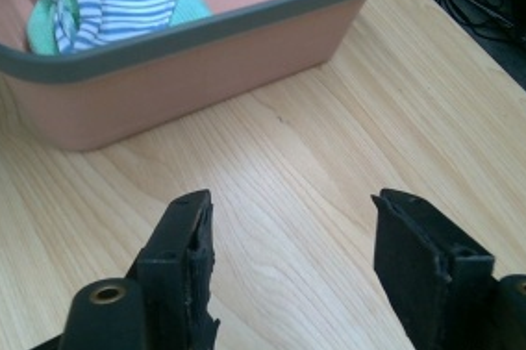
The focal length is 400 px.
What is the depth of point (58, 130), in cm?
23.2
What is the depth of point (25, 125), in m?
0.26
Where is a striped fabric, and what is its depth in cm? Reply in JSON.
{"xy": [115, 4], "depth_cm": 30.3}
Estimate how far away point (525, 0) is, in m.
1.44
